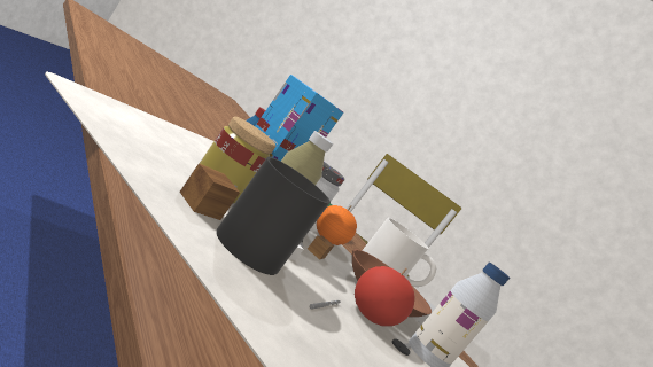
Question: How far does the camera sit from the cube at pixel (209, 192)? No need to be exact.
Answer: 22 inches

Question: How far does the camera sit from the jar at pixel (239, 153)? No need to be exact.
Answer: 25 inches

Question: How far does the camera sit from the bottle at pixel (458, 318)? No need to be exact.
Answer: 25 inches

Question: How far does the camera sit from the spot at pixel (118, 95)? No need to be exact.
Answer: 31 inches

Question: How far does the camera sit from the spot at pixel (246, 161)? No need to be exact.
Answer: 25 inches

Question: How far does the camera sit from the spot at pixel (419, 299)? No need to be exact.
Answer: 31 inches

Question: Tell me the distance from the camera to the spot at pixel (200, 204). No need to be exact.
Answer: 22 inches

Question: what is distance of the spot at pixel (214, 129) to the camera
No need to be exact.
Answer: 42 inches

